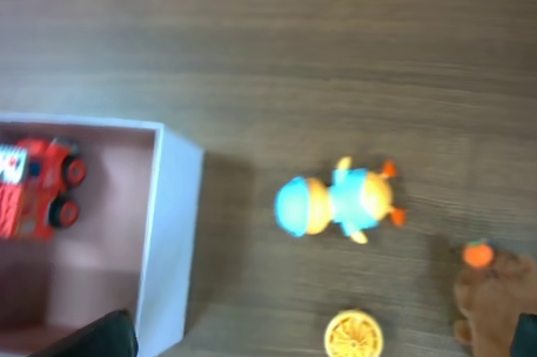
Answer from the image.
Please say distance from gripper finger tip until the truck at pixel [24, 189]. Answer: 0.358 meters
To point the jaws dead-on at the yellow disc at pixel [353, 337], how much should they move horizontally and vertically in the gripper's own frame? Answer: 0.023 meters to the right / 0.190 meters down
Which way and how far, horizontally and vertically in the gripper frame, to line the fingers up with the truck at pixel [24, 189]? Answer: 0.267 meters to the left / 0.066 meters down
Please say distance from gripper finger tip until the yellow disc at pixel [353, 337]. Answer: 0.265 meters
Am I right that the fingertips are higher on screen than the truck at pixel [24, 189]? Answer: no
